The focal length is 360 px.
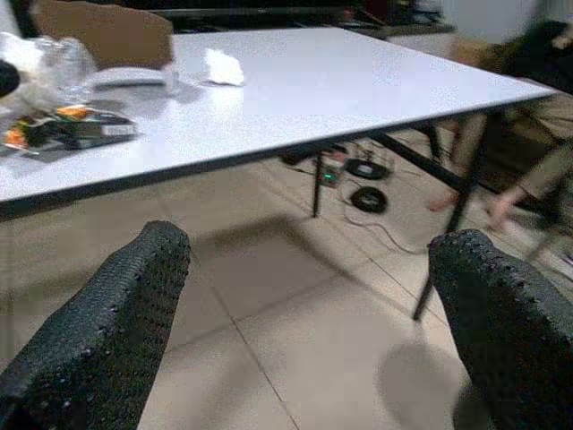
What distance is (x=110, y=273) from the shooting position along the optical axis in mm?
71

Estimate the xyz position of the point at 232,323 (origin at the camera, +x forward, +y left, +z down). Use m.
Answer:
(0.998, 0.151, 0.310)

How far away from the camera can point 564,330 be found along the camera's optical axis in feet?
0.20

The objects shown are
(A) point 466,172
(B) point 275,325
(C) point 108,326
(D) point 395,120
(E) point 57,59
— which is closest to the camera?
(C) point 108,326

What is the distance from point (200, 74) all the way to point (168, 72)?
158mm

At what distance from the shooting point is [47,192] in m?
0.32

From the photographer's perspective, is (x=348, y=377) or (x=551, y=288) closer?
(x=551, y=288)

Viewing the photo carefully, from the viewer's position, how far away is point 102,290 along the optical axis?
0.218ft

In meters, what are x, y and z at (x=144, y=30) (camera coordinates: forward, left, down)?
(0.459, 0.182, -0.232)

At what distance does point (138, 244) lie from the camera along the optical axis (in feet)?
0.27

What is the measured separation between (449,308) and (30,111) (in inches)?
18.42

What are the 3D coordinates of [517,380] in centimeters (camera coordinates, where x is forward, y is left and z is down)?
(6.8, -4.4, 3.2)

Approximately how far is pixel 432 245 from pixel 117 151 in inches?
14.31

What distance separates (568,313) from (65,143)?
0.42m

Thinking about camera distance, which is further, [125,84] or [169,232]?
[125,84]

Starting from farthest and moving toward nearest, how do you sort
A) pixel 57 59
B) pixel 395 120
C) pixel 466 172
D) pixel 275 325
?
pixel 275 325, pixel 466 172, pixel 395 120, pixel 57 59

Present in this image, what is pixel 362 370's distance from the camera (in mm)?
925

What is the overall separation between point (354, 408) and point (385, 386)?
0.10 m

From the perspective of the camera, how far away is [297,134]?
0.45 m

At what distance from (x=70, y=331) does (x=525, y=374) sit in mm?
80

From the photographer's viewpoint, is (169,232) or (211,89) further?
(211,89)

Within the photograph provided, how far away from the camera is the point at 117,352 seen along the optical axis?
0.205ft

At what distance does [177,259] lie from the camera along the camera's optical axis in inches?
3.70
